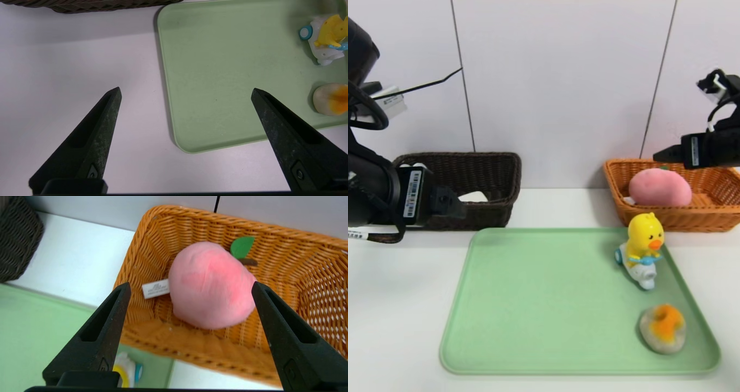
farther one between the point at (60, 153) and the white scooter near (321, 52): the white scooter near (321, 52)
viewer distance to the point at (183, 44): 327 millimetres
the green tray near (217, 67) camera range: 331 millimetres
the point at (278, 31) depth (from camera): 347 millimetres
